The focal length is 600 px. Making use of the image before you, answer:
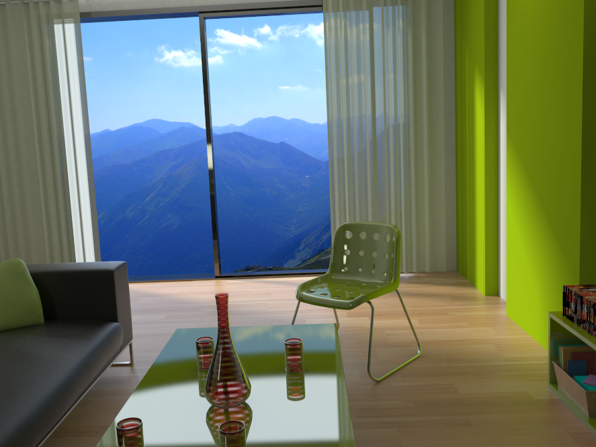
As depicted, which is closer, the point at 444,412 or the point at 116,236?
the point at 444,412

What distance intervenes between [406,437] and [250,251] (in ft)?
30.9

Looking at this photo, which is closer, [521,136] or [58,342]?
[58,342]

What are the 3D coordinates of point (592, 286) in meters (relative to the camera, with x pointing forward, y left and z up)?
(2.82, -1.38, -0.29)

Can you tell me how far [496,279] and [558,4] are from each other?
220 centimetres

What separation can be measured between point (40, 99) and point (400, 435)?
4315 millimetres

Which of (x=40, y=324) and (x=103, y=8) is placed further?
(x=103, y=8)

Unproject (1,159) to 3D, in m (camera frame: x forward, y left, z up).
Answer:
(5.32, 2.68, 0.58)

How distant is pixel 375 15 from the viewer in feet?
16.8

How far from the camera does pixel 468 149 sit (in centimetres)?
494

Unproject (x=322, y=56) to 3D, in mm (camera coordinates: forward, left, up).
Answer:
(11272, -458, 3173)

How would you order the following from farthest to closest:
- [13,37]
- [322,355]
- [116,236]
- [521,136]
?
[116,236]
[13,37]
[521,136]
[322,355]

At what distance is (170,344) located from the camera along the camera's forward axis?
278 centimetres

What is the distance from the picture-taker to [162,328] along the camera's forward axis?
4.17m

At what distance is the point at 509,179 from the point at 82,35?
8926 mm

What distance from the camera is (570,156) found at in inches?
120

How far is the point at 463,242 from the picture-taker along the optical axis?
5254 mm

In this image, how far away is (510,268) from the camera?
403cm

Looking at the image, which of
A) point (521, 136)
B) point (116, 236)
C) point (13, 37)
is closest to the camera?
point (521, 136)

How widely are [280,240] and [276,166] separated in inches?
58.2

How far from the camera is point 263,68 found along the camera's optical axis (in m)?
11.4

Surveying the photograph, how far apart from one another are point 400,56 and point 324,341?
127 inches

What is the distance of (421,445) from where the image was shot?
246cm
